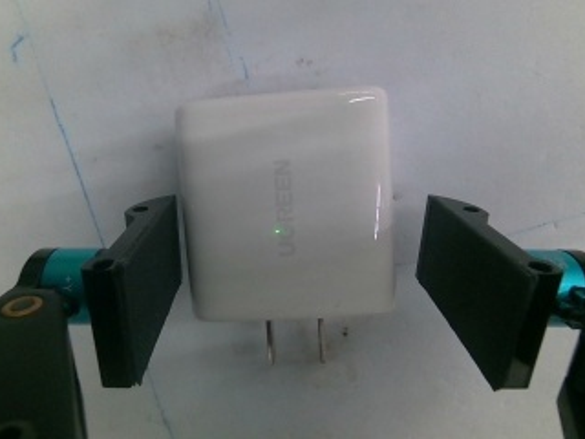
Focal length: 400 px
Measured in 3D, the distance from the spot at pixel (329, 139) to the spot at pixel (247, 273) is 3.3cm.
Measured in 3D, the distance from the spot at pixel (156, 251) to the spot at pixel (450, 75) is 8.7cm.
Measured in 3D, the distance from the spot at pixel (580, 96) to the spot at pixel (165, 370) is 13.7cm.
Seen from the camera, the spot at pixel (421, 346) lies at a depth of 11.5cm.
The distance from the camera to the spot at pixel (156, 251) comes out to 7.9cm.
